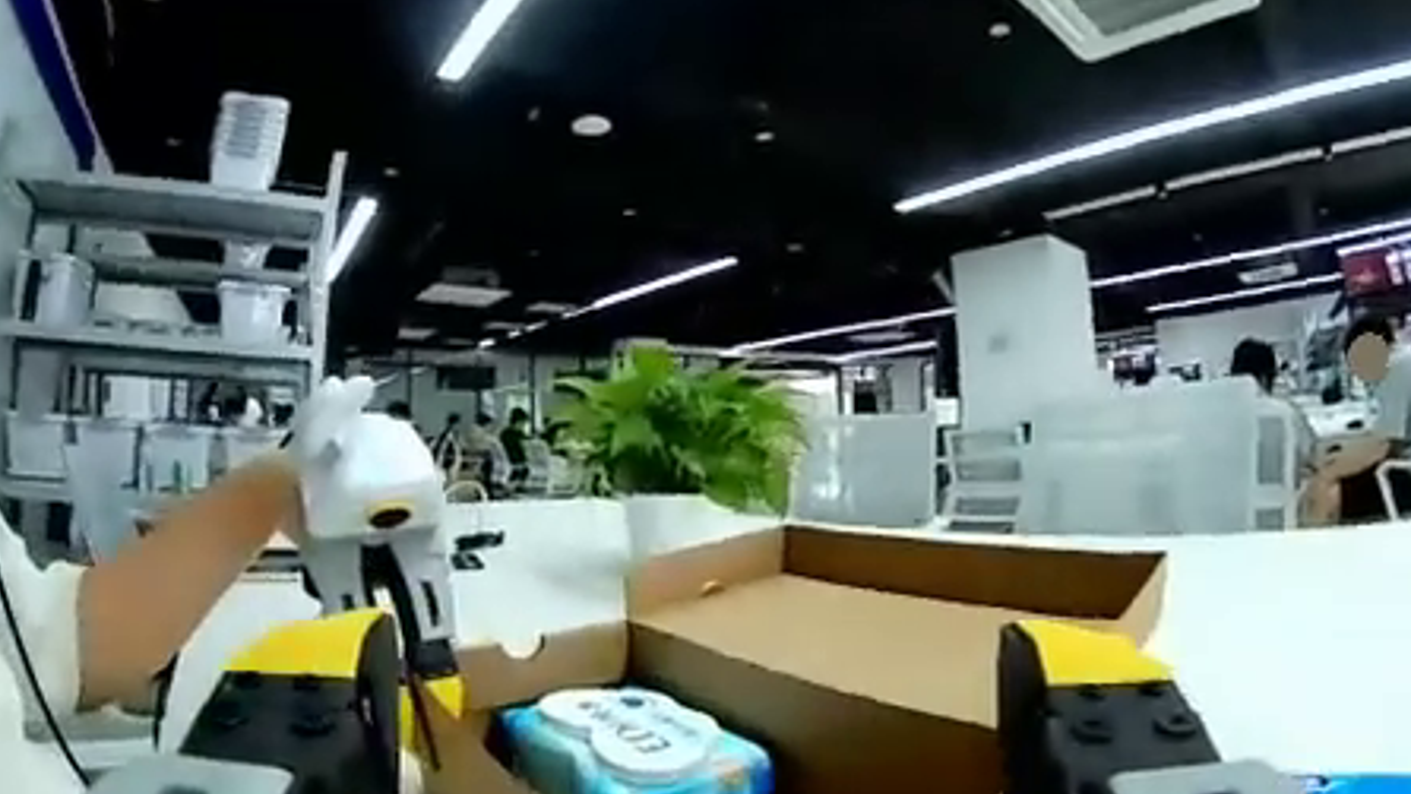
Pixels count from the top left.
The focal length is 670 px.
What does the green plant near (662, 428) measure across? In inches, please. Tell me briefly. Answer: For the green plant near (662, 428), the width is 6.9 in.
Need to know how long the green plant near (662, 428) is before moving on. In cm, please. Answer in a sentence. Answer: The real-world length of the green plant near (662, 428) comes to approximately 34.6 cm.
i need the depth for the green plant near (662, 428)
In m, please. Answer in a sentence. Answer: Looking through the camera, the green plant near (662, 428) is about 0.885 m away.
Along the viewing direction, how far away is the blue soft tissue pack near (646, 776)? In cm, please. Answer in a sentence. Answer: From the viewpoint of this photo, the blue soft tissue pack near (646, 776) is 24.9 cm away.
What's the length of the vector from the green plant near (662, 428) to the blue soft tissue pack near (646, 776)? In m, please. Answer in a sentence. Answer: Taking depth into account, the green plant near (662, 428) and the blue soft tissue pack near (646, 776) are 0.640 m apart.
